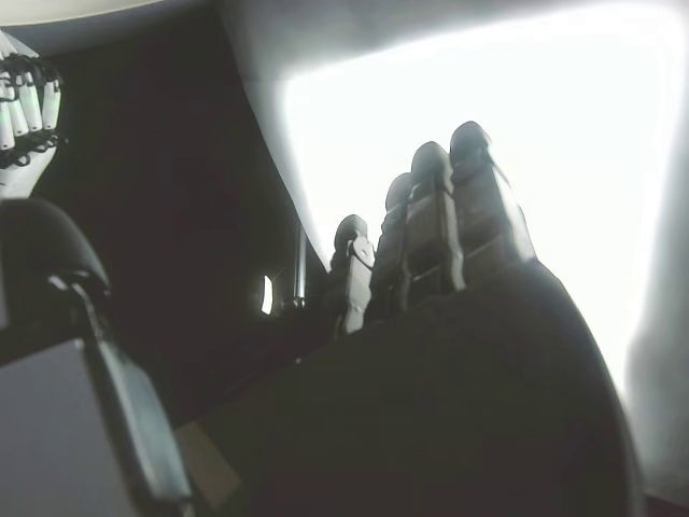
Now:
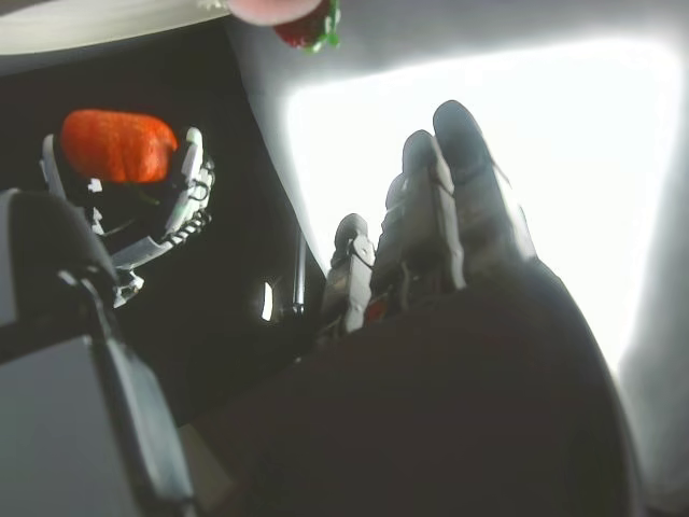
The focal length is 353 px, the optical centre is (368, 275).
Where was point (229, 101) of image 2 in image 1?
[226, 91]
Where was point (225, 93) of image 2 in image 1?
[221, 83]
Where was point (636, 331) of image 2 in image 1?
[649, 315]
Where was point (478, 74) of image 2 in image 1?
[478, 47]
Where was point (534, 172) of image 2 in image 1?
[539, 150]
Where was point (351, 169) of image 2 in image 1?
[349, 156]
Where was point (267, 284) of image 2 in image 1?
[267, 278]
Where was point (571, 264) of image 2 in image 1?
[579, 246]
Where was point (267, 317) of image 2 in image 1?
[267, 310]
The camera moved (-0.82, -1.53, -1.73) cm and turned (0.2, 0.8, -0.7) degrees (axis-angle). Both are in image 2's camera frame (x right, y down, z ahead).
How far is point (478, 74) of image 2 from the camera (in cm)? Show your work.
In image 1: (478, 47)
Lens distortion: small
Corrected for the turn = (478, 47) rotated by (-0.2, -0.8, 0.7) degrees = (475, 51)
Disparity in y = 51 - 74 = -23 px
Pixels from centre = 51 - 275 = -224 px
Depth = (focal length * move down - pixels from centre * move ahead) / disparity = (353 * (-1.53) - (-224) * (-1.73)) / (-23) = (-540.09 - 387.52) / (-23) = -927.61 / (-23) = 40.3 cm
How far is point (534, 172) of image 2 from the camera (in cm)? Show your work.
In image 1: (539, 150)
Lens distortion: small
Corrected for the turn = (539, 150) rotated by (-0.2, -0.8, 0.7) degrees = (534, 154)
Disparity in y = 154 - 172 = -18 px
Pixels from centre = 154 - 275 = -121 px
Depth = (focal length * move down - pixels from centre * move ahead) / disparity = (353 * (-1.53) - (-121) * (-1.73)) / (-18) = (-540.09 - 209.33) / (-18) = -749.42 / (-18) = 41.6 cm
